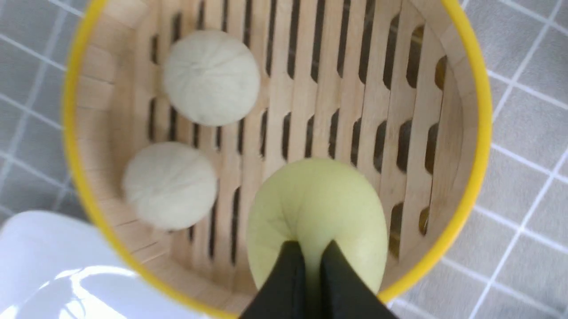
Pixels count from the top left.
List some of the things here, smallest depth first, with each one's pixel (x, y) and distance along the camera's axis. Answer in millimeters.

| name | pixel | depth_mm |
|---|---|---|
| white dough ball | [211, 78] | 231 |
| round bamboo steamer basket | [397, 91] | 231 |
| white dough ball | [168, 185] | 233 |
| white plate | [53, 266] | 300 |

